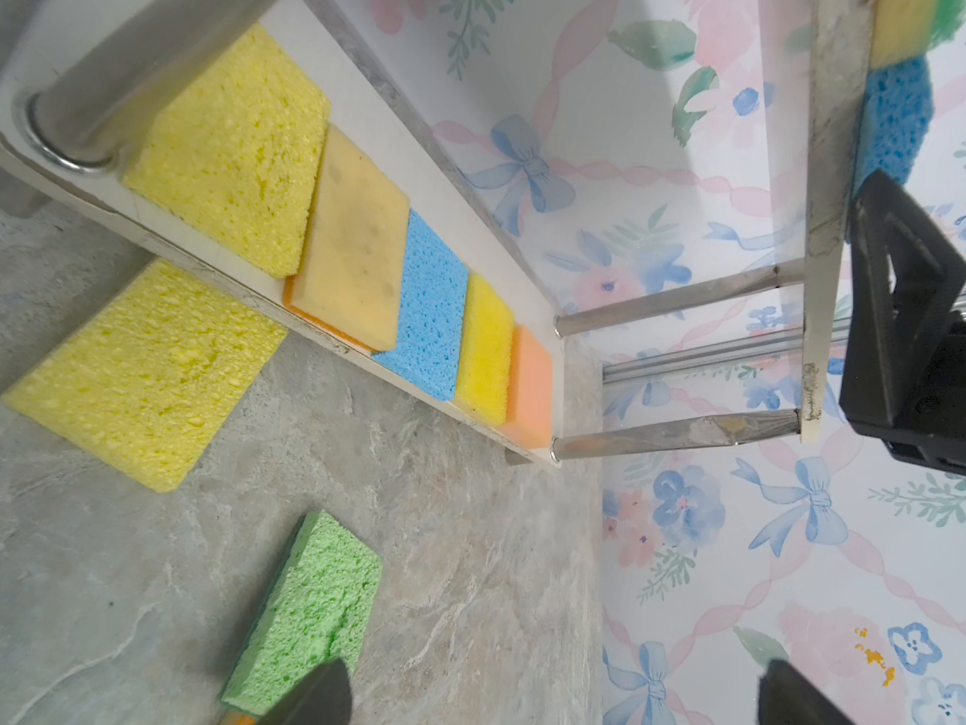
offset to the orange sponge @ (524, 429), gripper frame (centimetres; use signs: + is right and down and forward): -2.3, 12.9, 34.4
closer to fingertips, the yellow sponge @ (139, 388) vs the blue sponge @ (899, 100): blue sponge
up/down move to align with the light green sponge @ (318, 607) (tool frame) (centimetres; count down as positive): 15.7
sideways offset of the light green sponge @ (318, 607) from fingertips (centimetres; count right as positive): -15.2
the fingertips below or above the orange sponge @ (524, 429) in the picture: below
